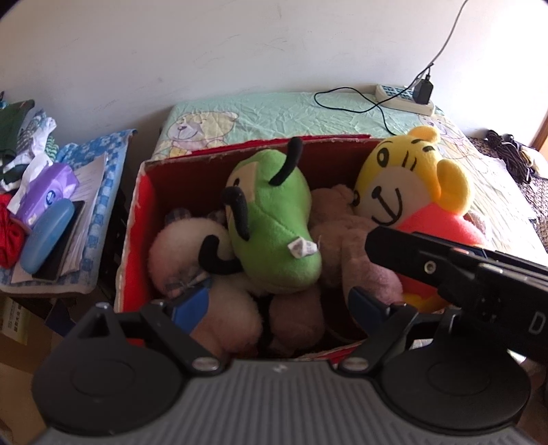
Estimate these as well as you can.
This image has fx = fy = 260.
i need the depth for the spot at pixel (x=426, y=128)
20.7 cm.
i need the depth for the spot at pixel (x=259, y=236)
16.2 cm.
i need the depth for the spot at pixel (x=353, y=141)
24.8 cm.
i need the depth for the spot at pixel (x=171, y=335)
7.0 cm.
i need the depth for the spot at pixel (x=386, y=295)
15.2 cm.
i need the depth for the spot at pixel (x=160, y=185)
23.5 cm.
